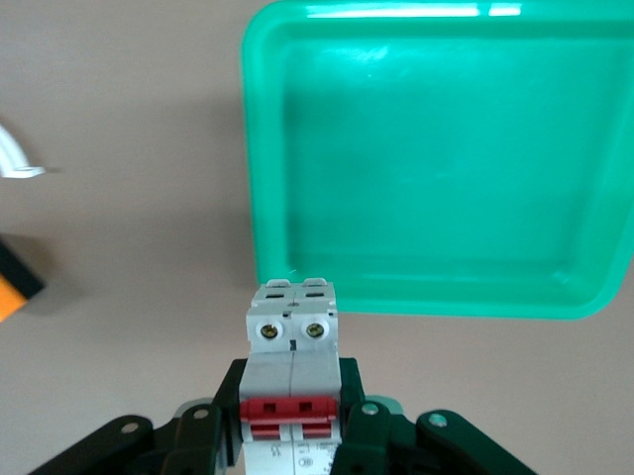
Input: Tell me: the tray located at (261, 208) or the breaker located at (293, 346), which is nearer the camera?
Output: breaker
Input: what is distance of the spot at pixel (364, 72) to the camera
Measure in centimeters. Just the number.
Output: 31.0
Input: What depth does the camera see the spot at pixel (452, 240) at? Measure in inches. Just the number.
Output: 14.4
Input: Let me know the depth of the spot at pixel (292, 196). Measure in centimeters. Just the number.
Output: 35.9
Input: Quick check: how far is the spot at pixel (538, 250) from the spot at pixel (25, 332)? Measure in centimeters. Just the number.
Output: 57.8
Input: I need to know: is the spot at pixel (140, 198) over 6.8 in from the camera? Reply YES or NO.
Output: YES
